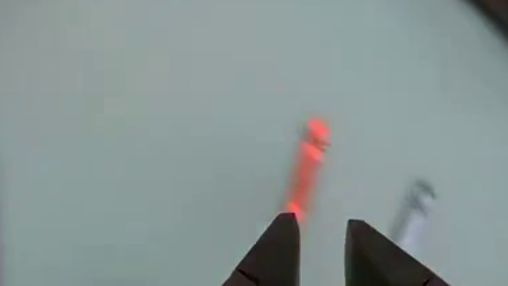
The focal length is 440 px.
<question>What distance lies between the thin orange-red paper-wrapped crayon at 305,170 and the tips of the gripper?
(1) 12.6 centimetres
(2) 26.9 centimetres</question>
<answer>(1)</answer>
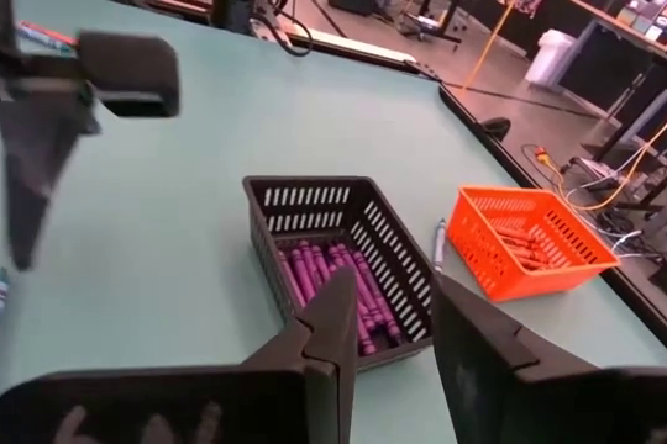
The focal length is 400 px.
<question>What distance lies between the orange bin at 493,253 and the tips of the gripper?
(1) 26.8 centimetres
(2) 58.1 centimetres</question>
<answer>(1)</answer>
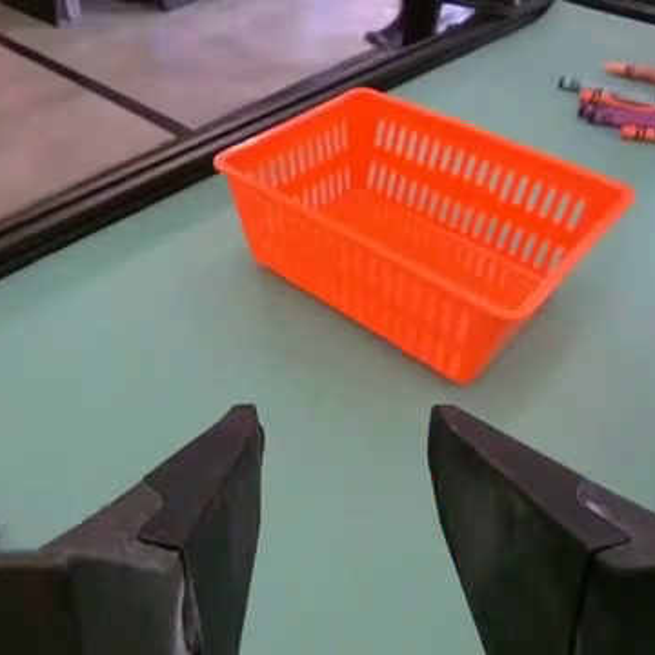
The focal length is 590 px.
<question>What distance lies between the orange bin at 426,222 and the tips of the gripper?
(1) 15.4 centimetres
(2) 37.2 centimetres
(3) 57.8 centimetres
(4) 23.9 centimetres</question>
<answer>(4)</answer>
